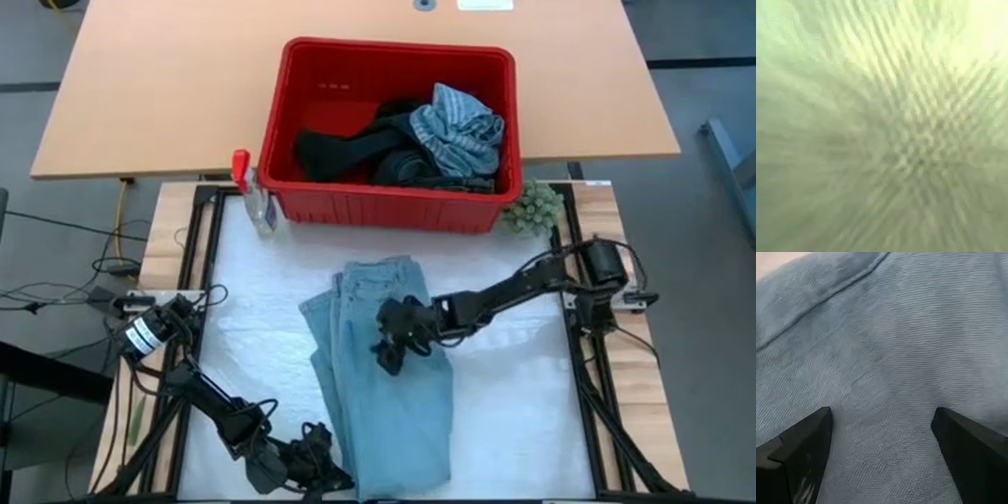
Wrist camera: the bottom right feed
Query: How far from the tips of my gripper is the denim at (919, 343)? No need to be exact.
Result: 0.04 metres in a straight line.
